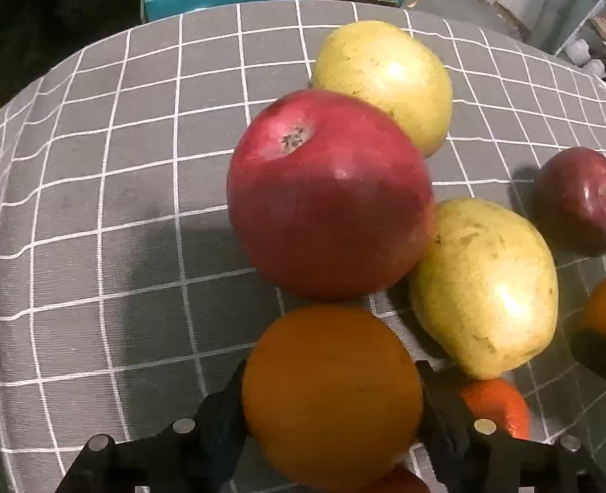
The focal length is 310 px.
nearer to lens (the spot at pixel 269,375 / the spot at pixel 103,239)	spot at pixel 269,375
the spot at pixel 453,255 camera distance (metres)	0.10
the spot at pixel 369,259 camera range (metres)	0.08
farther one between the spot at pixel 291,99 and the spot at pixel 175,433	spot at pixel 291,99
